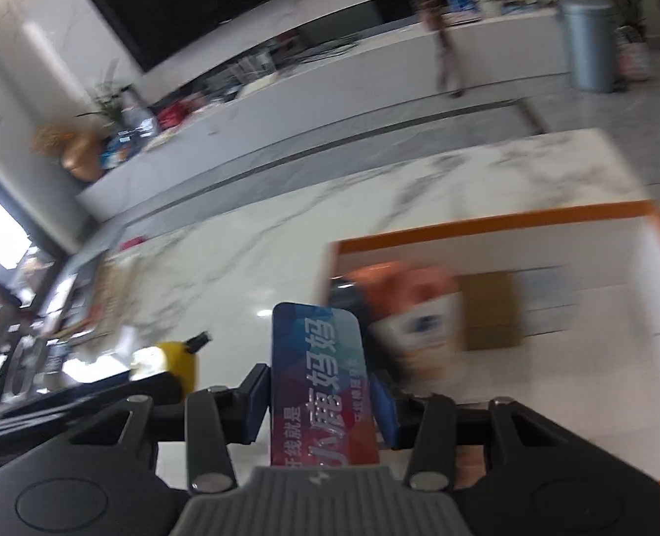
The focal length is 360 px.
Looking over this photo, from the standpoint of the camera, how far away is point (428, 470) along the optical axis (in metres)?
0.059

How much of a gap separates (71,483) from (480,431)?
0.095 m

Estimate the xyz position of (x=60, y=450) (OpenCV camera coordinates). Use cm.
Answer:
(-5.6, 3.6, 5.4)

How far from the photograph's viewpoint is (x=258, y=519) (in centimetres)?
4.6

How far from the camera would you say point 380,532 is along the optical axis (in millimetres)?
43

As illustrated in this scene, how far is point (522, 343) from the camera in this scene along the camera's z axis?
307 mm

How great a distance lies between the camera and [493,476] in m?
0.054

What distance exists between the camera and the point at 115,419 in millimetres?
74

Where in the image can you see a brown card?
(491, 309)

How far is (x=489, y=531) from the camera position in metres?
0.041

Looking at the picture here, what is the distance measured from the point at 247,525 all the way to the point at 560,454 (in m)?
0.061

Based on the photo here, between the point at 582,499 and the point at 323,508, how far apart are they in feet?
0.150

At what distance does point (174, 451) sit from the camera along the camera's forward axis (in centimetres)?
37.5

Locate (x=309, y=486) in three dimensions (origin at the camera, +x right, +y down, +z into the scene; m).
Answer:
(-0.004, 0.037, 0.054)
